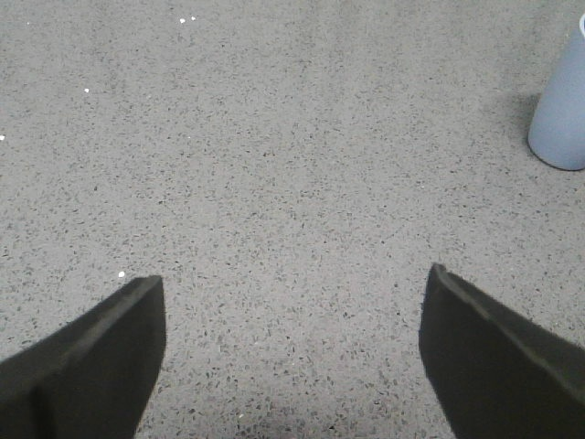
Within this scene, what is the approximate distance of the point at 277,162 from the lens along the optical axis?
1.158 ft

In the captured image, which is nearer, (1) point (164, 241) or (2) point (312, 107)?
(1) point (164, 241)

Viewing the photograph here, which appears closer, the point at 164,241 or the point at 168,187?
the point at 164,241

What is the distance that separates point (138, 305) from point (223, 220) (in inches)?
8.74

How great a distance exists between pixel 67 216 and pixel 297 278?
0.164 meters

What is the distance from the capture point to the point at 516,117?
0.404 m

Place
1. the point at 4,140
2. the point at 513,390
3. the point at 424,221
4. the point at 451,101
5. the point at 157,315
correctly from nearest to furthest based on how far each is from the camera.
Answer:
the point at 513,390 < the point at 157,315 < the point at 424,221 < the point at 4,140 < the point at 451,101

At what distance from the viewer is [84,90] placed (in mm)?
389

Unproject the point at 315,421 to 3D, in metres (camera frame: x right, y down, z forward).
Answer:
(0.012, 0.119, 0.242)

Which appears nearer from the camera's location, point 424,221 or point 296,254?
point 296,254

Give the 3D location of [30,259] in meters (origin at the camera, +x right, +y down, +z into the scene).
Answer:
(-0.168, 0.038, 0.289)

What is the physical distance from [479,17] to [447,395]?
50.4 centimetres

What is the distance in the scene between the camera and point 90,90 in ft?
1.279

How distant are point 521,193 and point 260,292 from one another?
0.714 ft

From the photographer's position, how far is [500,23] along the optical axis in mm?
498

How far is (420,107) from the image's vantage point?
15.93 inches

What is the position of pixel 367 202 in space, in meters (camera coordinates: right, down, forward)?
(0.056, 0.003, 0.334)

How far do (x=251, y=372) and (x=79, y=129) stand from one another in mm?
237

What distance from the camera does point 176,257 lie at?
296mm

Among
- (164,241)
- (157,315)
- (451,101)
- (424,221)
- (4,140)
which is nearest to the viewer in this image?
(157,315)

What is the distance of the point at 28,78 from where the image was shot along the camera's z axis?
15.50 inches

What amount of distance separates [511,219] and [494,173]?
45 millimetres

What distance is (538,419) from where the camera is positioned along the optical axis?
70 mm
